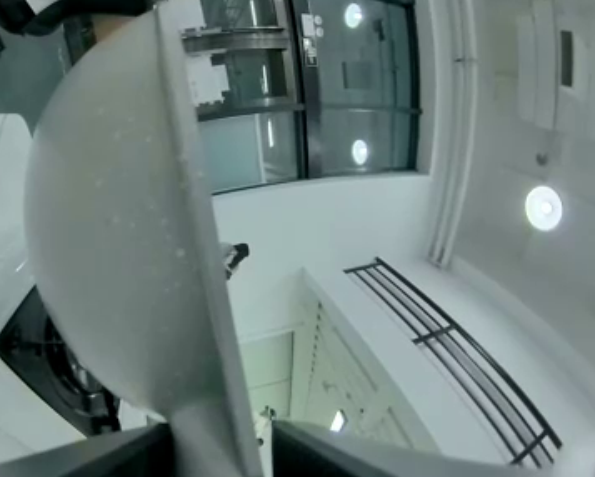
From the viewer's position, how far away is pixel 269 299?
351.1 centimetres

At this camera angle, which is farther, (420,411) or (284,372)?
(284,372)

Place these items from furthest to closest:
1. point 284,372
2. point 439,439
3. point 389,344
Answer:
point 284,372
point 389,344
point 439,439

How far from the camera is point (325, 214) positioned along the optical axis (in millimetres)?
3391

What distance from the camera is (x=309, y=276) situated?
3421 millimetres

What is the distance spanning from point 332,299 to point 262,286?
100.4cm

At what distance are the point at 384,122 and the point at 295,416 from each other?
5.994 metres

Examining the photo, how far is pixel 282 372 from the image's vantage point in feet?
14.523

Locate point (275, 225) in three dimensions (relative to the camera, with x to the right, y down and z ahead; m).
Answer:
(-0.262, -0.159, 3.173)

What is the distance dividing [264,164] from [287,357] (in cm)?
329.7

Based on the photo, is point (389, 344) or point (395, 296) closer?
point (389, 344)

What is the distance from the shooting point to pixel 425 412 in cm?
164.7

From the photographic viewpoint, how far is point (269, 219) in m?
3.107

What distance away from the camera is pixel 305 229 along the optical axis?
3.352 metres

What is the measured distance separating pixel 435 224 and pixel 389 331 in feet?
8.013

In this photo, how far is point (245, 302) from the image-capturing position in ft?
11.081

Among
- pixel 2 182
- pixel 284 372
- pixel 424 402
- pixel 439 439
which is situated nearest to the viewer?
pixel 2 182

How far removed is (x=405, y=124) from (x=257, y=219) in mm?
2713

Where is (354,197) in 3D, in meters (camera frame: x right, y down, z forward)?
(0.747, -0.542, 3.483)

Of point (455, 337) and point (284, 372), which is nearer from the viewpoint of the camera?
point (455, 337)

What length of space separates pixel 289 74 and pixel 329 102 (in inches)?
24.40

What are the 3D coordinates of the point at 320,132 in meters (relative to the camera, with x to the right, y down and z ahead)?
(0.322, -1.328, 3.258)

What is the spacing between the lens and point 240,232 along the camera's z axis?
3.015 meters
